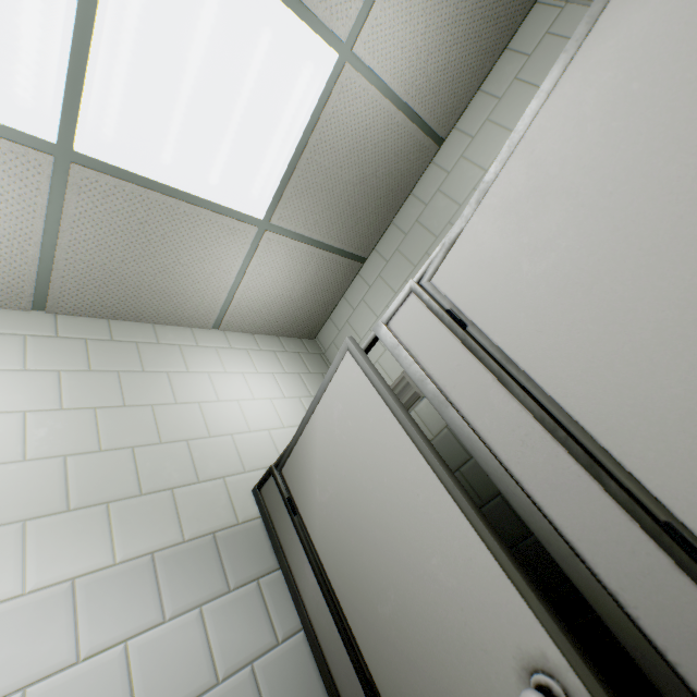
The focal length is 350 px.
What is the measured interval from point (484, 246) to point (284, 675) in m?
1.69

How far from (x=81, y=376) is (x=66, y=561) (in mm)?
901

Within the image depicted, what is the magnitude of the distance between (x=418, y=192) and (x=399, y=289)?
734 mm

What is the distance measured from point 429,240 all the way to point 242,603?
2.37 meters

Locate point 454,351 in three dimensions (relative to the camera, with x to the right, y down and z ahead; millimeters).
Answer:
(320, 8, 1052)

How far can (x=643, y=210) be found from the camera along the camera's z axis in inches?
28.0

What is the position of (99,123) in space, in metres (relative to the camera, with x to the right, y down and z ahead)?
(-1.08, -0.97, 1.51)

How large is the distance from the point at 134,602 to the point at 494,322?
1559 millimetres

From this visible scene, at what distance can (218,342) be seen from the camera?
256cm

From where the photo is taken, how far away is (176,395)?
2012mm

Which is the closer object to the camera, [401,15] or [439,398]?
[439,398]

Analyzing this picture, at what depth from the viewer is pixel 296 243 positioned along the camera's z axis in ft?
8.07

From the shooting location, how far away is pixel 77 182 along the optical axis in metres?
1.61

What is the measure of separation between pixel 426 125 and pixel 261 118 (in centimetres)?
114

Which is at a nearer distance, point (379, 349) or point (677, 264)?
point (677, 264)

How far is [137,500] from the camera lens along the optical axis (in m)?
1.50

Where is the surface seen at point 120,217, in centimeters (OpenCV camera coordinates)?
(-118, -68, 180)

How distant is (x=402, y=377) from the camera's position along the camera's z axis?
262cm

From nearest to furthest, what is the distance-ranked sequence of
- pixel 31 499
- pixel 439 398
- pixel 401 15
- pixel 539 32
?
pixel 439 398 → pixel 31 499 → pixel 401 15 → pixel 539 32

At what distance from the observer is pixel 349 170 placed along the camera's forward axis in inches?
89.0

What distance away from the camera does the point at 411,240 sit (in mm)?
2646

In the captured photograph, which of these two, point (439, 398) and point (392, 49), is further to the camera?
point (392, 49)

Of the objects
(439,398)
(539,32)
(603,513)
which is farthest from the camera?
(539,32)
